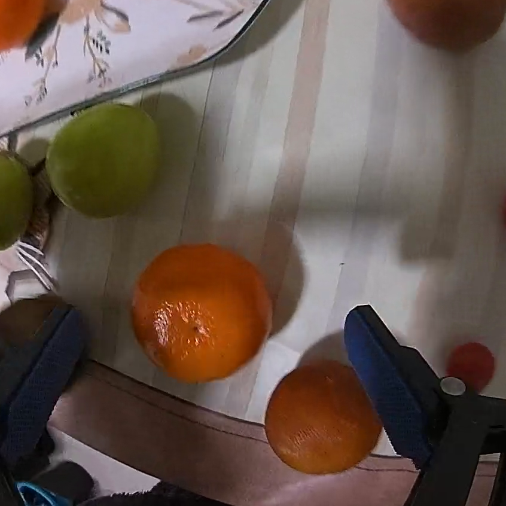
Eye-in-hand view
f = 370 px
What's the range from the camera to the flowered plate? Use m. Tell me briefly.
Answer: Relative to the camera, the flowered plate sits at a depth of 0.199m.
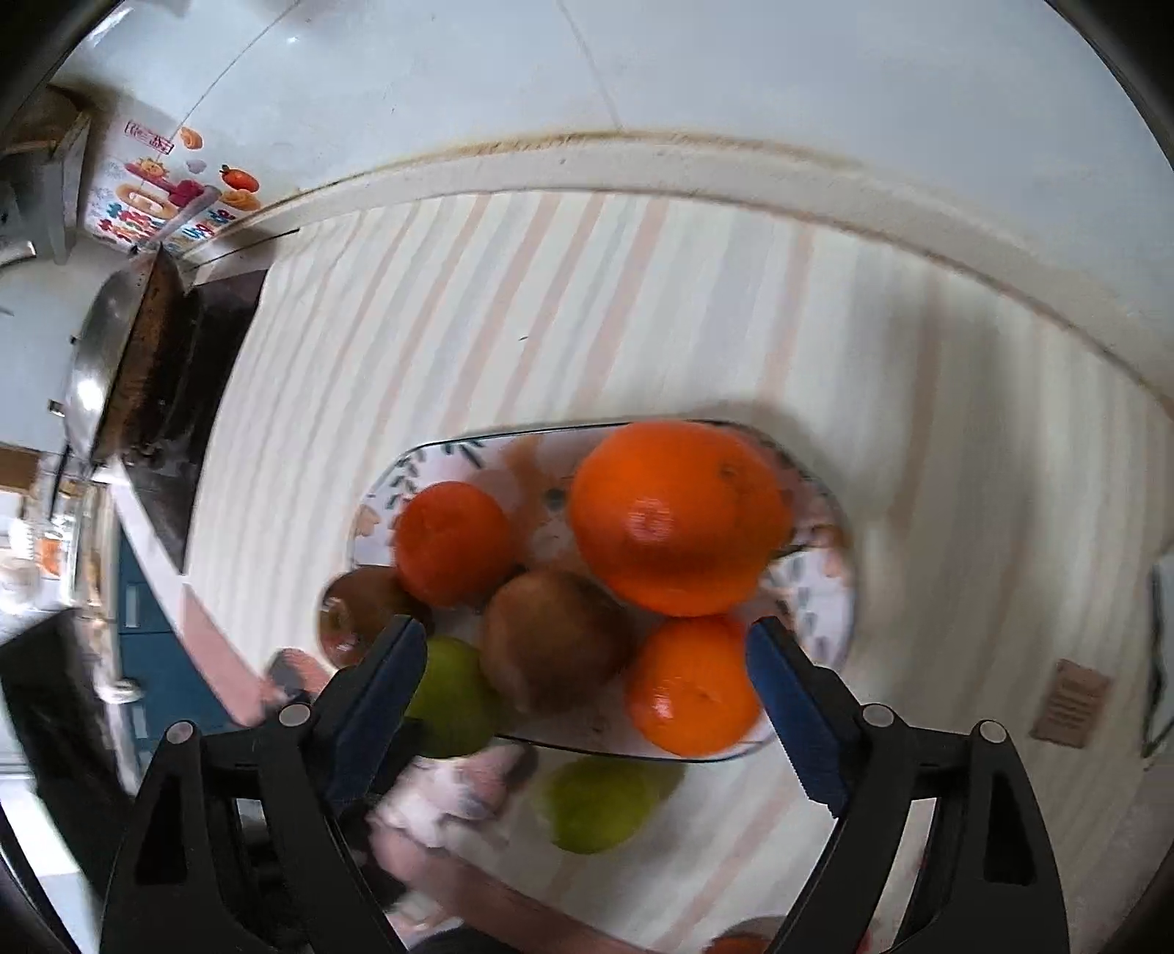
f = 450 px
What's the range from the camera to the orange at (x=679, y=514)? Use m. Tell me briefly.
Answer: Relative to the camera, the orange at (x=679, y=514) sits at a depth of 0.142m.
